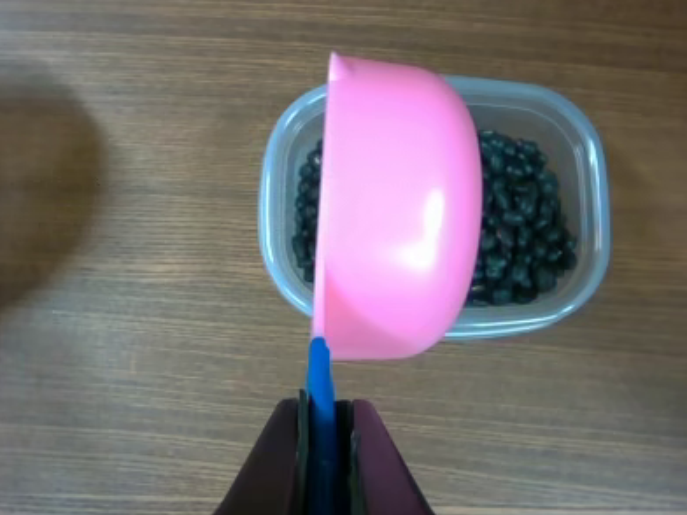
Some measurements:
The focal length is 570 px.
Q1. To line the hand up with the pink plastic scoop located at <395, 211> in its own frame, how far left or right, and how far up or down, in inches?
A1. It's 0.5in right and 1.1in up in the gripper's frame.

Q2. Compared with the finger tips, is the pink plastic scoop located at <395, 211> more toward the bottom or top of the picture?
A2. The pink plastic scoop located at <395, 211> is nearer the top of the picture than the finger tips.

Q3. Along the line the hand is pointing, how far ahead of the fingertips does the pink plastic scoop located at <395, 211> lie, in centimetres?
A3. Around 2.5cm to go.

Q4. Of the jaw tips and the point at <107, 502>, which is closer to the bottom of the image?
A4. The point at <107, 502> is nearer the bottom of the image than the jaw tips.

